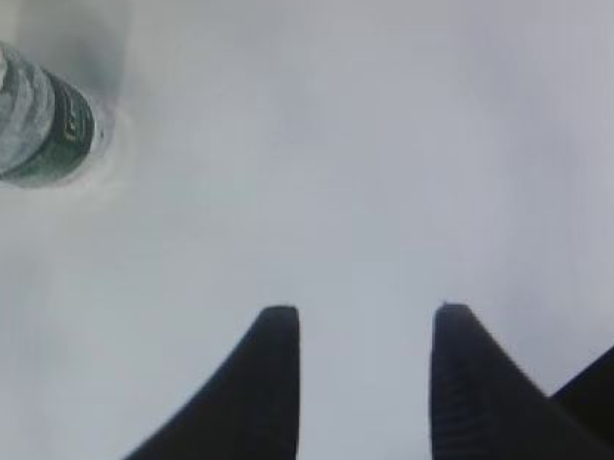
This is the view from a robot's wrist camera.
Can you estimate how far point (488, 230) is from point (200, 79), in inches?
7.4 in.

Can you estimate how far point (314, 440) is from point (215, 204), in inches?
5.5 in.

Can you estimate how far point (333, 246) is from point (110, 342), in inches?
5.2 in.

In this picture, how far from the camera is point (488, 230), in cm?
41.0 cm.

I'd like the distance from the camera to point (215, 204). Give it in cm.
41.8 cm.

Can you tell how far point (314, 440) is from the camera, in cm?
41.0 cm.

